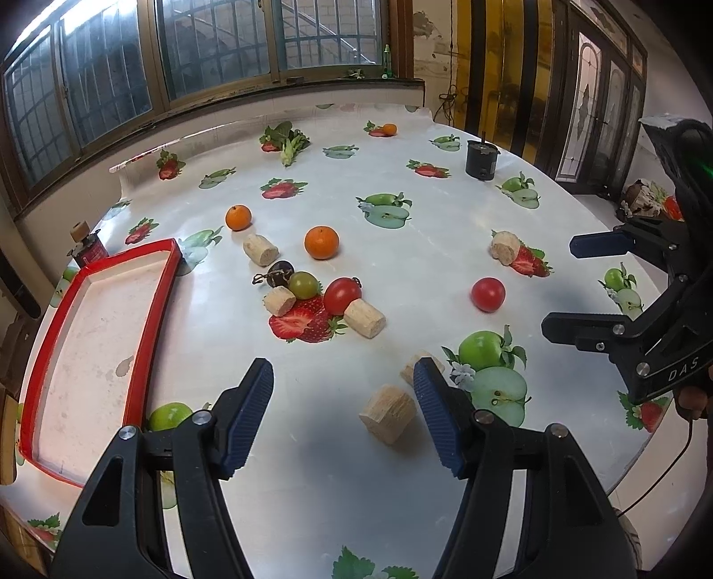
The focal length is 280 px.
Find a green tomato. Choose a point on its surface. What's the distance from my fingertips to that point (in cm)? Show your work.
Where the fingertips would meet: pixel (342, 363), depth ≈ 13.1 cm
Green tomato: pixel (303, 284), depth ≈ 24.5 cm
Ahead = object depth - fingertip depth = 24.5 - 13.1 = 11.4 cm
Right of the fingertips ≈ -3.5 cm
Down from the fingertips ≈ -4.2 cm
Straight-line distance = sqrt(ahead^2 + right^2 + down^2) = sqrt(11.4^2 + (-3.5)^2 + (-4.2)^2) = 12.6 cm
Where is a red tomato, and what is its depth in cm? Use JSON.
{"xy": [489, 290], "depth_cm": 22.2}
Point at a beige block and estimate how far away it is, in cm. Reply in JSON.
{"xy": [387, 413], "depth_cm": 15.7}
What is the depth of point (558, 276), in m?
0.259
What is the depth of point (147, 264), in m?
0.308
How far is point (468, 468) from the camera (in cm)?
5.9
